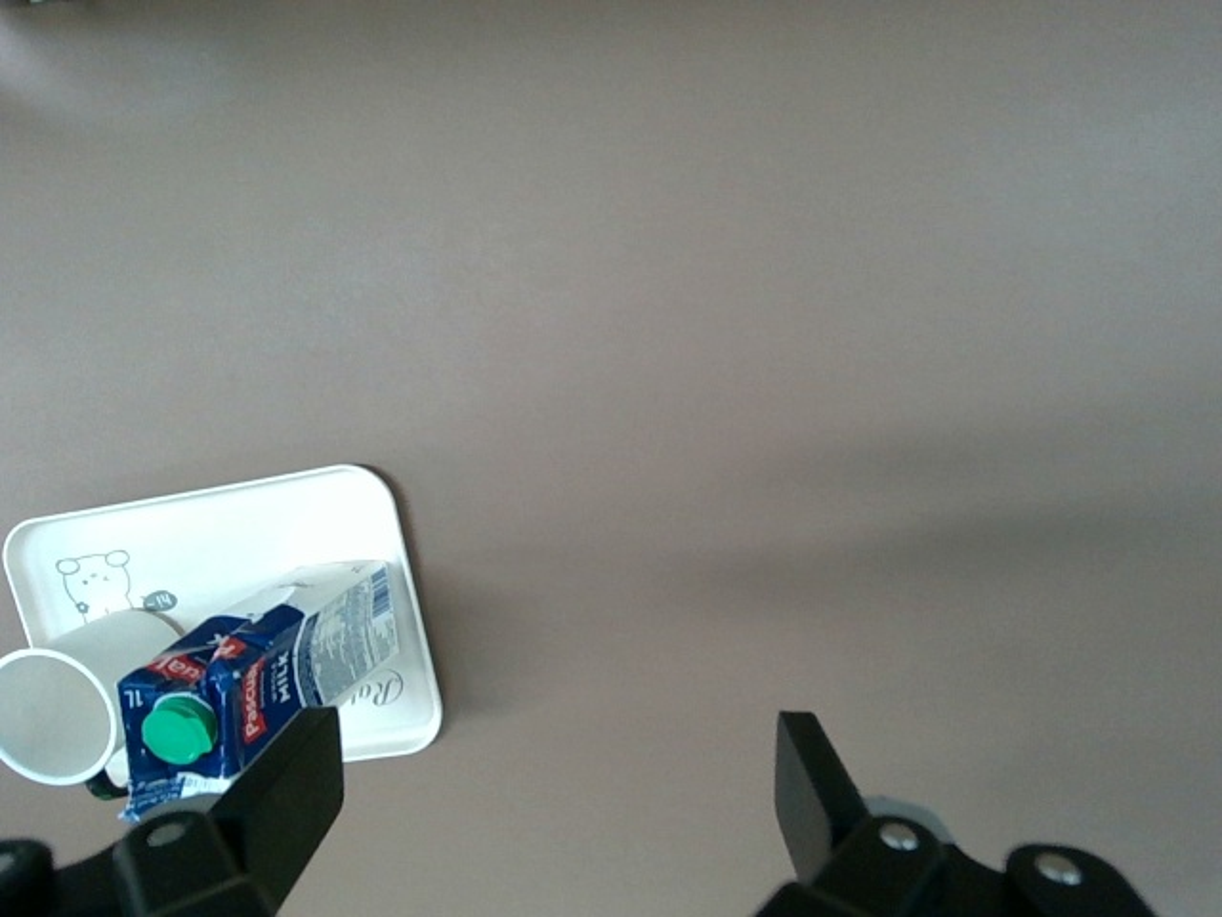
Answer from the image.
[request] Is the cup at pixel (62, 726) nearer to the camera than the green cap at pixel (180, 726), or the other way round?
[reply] The green cap sits closer.
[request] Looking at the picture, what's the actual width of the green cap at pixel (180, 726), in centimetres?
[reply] Just about 3.3cm.
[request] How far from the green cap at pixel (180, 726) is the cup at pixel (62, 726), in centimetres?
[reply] Roughly 26.8cm.
